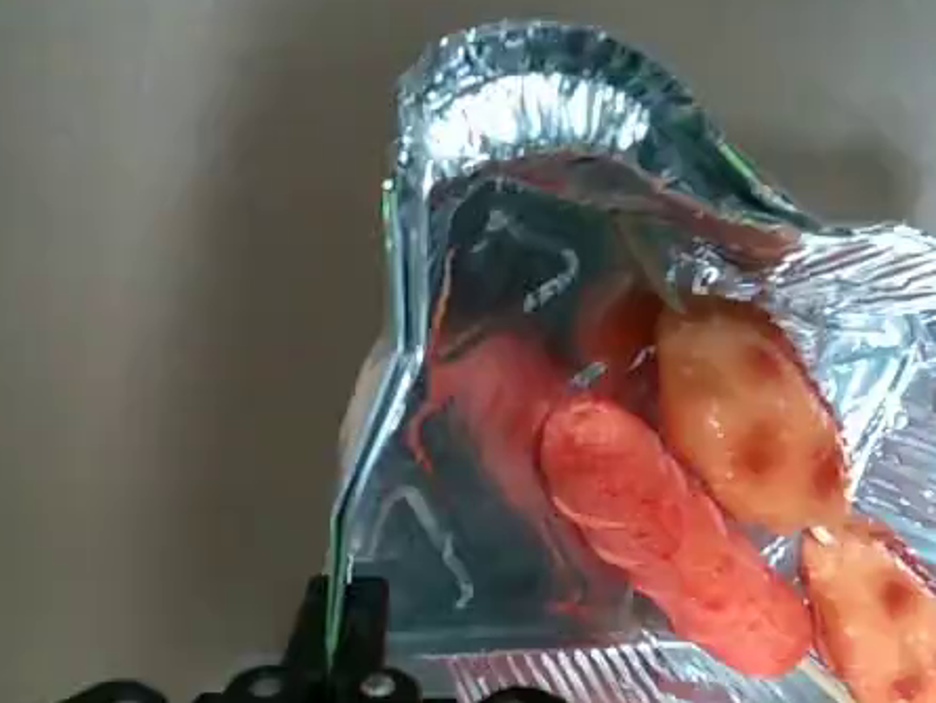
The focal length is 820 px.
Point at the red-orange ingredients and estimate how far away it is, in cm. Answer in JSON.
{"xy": [672, 504], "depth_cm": 16.3}
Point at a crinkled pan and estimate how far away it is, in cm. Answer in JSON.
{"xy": [547, 135], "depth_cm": 14.8}
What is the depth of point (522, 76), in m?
0.149
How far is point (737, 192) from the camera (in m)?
0.157
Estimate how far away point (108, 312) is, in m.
0.230
